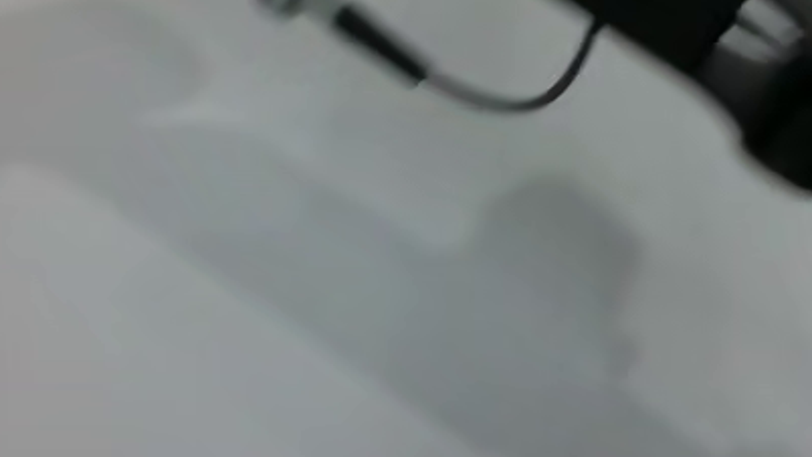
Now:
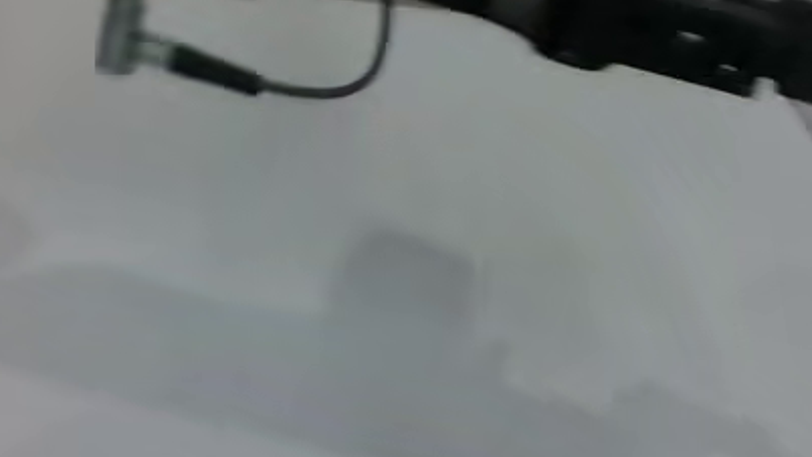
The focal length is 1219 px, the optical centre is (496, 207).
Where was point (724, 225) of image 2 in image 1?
out of view
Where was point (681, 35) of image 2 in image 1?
moved
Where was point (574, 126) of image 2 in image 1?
hidden
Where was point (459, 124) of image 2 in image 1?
hidden
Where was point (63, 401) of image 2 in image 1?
[202, 214]
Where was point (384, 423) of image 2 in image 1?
[506, 306]
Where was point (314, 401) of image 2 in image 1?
[441, 268]
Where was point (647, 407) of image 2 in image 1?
[768, 347]
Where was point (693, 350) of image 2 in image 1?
out of view
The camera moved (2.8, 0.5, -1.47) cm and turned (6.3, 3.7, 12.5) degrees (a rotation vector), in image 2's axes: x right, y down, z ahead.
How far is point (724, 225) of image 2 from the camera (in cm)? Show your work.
Match in image 1: out of view, so can't triangulate
Depth by eye ≈ 57.5 cm
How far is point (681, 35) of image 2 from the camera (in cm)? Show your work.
Match in image 1: it moved, so can't triangulate
Depth by eye ≈ 29.8 cm
